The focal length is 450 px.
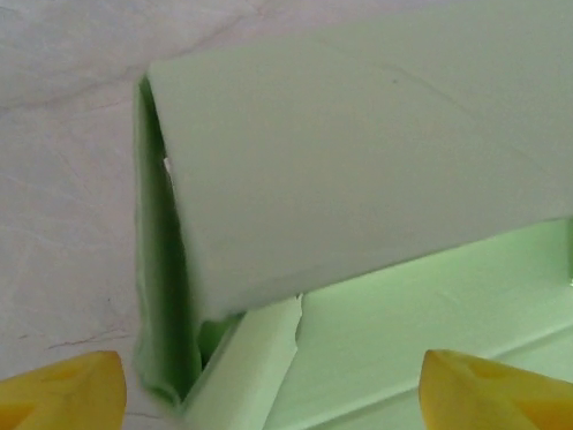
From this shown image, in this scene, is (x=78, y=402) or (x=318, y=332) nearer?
(x=78, y=402)

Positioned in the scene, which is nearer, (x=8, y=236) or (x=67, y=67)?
(x=8, y=236)

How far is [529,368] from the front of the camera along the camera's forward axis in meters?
0.142

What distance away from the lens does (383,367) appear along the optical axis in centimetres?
14.0

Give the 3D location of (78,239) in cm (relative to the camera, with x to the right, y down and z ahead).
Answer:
(-7.3, 0.8, 15.6)

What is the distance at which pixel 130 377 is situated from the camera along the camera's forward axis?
135mm

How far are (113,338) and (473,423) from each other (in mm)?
107

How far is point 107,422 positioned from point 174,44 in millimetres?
171

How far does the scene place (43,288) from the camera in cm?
14.6

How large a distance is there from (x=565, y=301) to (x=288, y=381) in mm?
96

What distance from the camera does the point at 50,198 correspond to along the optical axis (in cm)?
16.3

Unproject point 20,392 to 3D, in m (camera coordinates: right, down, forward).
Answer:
(-0.043, 0.029, 0.072)

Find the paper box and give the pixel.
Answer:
[367,157]

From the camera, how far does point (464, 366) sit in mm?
83

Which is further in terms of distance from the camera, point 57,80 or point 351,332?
point 57,80

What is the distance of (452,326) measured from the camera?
0.147m

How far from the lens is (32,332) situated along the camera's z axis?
0.139 m

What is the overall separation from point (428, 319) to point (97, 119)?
147 mm
